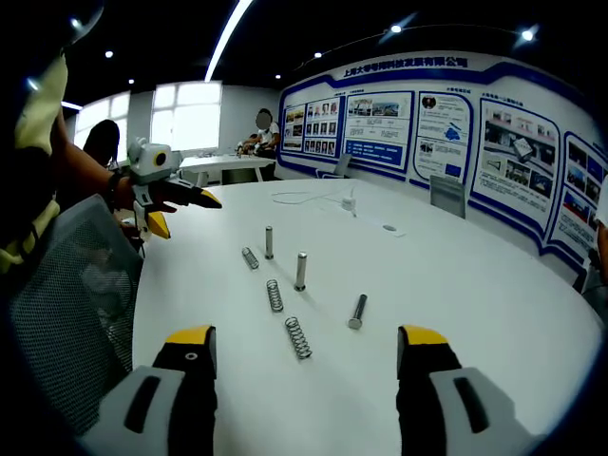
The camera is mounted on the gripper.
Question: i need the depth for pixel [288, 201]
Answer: 68.5 cm

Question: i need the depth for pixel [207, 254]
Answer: 34.2 cm

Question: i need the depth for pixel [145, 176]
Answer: 23.0 cm

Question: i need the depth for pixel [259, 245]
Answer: 39.2 cm

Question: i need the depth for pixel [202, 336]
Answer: 8.7 cm

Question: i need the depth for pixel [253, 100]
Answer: 400.5 cm

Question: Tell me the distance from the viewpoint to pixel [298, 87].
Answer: 357.7 cm

